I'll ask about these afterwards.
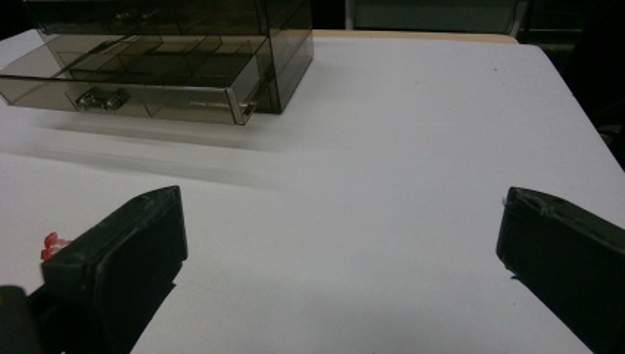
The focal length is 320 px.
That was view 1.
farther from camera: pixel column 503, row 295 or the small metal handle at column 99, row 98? The small metal handle at column 99, row 98.
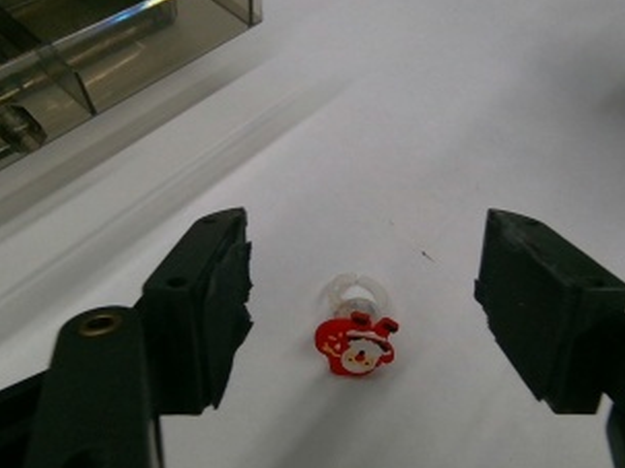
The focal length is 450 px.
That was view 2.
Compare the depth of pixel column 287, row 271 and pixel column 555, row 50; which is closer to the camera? Pixel column 287, row 271.
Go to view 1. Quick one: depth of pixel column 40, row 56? Approx. 29.5 cm.
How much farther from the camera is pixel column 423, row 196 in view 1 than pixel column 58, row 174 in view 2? 2.8 cm.
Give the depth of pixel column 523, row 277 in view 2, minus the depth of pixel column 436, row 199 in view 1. -12.3 cm.
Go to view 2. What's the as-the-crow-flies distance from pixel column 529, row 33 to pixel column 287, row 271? Approx. 20.3 cm.
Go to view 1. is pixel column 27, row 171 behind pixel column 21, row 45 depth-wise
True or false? False.
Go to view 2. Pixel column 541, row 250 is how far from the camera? Approx. 8.0 cm.
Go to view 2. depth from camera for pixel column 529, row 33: Approx. 24.9 cm.
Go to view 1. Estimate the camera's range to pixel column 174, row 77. Approx. 28.1 cm.
